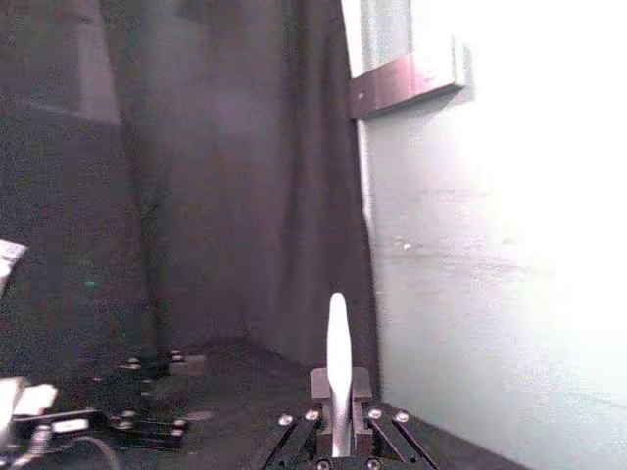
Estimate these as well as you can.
the spot at (220,84) vs the spot at (50,63) farther	the spot at (220,84)
greater camera distance (the spot at (263,226), the spot at (509,250))	the spot at (263,226)
estimated depth of the spot at (539,205)	61.8 cm
depth to the spot at (533,57)	60.4 cm
the spot at (68,210) depth from viewpoint	69.0 cm
the spot at (539,205) distance from the spot at (68,210)	81.0 cm
